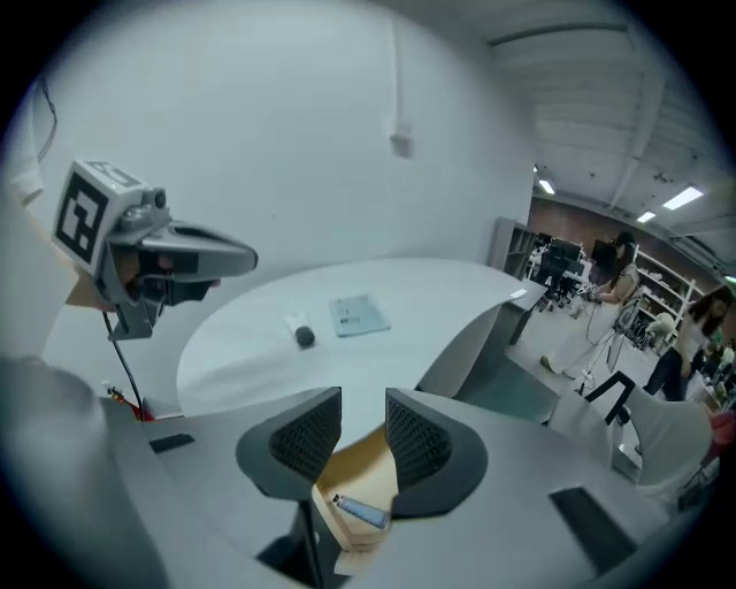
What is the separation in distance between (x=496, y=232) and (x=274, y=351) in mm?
1679

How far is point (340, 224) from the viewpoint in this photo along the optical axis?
67.6cm

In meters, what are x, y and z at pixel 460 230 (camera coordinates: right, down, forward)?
(0.627, -0.464, 1.006)

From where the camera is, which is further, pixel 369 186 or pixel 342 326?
pixel 369 186

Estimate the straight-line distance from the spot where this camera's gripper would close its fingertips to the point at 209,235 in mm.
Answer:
207

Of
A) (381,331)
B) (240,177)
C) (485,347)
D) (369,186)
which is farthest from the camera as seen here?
(485,347)

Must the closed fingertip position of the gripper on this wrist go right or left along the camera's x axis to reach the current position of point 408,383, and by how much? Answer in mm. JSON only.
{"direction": "right", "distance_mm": 75}

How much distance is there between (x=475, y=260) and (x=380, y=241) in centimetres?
92.1

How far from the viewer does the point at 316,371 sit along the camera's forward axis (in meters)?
0.264

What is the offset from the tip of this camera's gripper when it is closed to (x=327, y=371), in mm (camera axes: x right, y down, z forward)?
(-53, 58, 159)

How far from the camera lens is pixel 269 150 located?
1.425ft

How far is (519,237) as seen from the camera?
1.199 m

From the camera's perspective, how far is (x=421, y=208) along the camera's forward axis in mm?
806

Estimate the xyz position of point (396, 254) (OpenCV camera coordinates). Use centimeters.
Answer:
(16.1, -23.9, 86.2)

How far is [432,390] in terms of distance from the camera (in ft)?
2.959

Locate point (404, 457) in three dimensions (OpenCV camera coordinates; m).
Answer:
(0.023, 0.092, 0.081)

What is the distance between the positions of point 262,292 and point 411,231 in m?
0.733

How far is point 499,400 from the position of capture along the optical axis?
89.9cm

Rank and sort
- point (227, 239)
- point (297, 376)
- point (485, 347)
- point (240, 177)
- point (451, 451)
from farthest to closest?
point (485, 347)
point (240, 177)
point (297, 376)
point (227, 239)
point (451, 451)

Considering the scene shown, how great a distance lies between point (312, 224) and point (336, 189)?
0.169 m

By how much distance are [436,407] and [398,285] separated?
490mm

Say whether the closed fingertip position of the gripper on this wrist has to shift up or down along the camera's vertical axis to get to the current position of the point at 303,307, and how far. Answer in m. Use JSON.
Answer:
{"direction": "up", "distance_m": 0.038}

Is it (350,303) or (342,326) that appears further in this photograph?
(350,303)

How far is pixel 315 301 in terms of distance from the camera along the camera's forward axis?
1.485ft

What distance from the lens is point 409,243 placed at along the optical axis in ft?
2.860

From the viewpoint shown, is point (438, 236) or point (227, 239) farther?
point (438, 236)

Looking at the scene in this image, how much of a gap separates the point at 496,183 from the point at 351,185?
1187 millimetres
